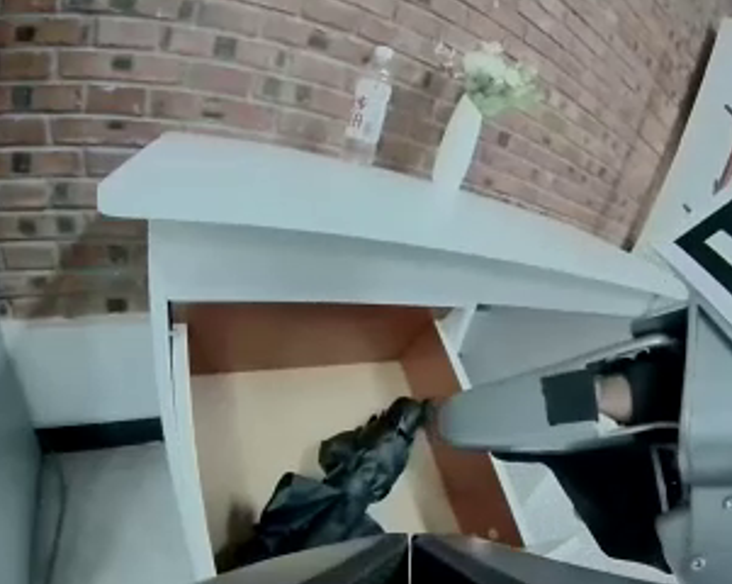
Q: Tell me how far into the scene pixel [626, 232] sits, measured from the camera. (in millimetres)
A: approx. 1420 mm
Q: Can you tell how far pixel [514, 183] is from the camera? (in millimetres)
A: approx. 1043 mm
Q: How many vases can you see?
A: One vase.
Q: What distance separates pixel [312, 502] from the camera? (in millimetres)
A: approx. 267 mm
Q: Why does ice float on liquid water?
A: Ice floats because it is less dense than liquid water.
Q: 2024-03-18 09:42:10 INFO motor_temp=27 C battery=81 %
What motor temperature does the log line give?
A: 27 C
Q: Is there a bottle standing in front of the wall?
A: Yes, a clear bottle with a label is standing there.
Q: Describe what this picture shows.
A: A robot gripper reaches towards a dark, crumpled item in an open drawer of a white cabinet, with a bottle and a vase of flowers on top and bricks behind.
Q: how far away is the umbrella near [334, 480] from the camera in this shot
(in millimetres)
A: approx. 300 mm
